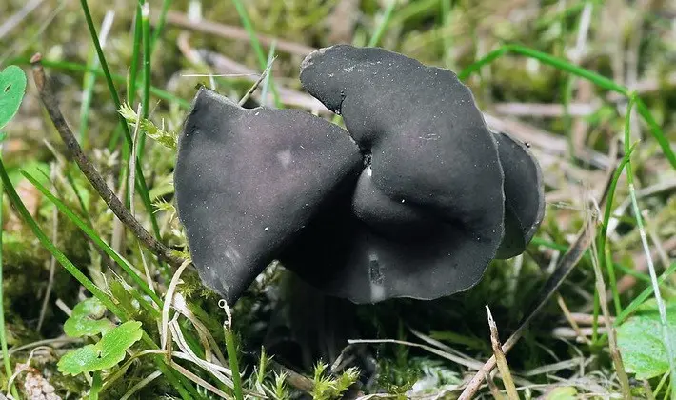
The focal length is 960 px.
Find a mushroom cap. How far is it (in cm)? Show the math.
Pixel: (406, 180)
Opposite edges: (390, 52), (421, 298)
Size in pixels = √((421 − 390)² + (298 − 52)²) = 248 px
Actual size ≈ 3.4 cm
Distance = focal length × actual size / size in pixels = 960 × 3.4 / 248 = 13.2 cm
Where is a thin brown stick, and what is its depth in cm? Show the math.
Pixel: (93, 171)
Opposite edges: (30, 59), (173, 265)
Size in pixels = √((173 − 30)² + (265 − 59)²) = 251 px
Actual size ≈ 3.4 cm
Distance = focal length × actual size / size in pixels = 960 × 3.4 / 251 = 13.0 cm
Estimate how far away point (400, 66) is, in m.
0.13
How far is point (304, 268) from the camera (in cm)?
14.3
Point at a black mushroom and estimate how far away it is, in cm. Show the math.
Pixel: (352, 199)
Opposite edges: (178, 185), (541, 182)
Size in pixels = √((541 − 178)² + (185 − 182)²) = 363 px
Actual size ≈ 5.0 cm
Distance = focal length × actual size / size in pixels = 960 × 5.0 / 363 = 13.2 cm
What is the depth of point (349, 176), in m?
0.13
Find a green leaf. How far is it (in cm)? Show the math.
Pixel: (102, 350)
Opposite edges: (61, 372), (141, 330)
Size in pixels = √((141 − 61)² + (372 − 330)²) = 90 px
Actual size ≈ 1.3 cm
Distance = focal length × actual size / size in pixels = 960 × 1.3 / 90 = 13.9 cm
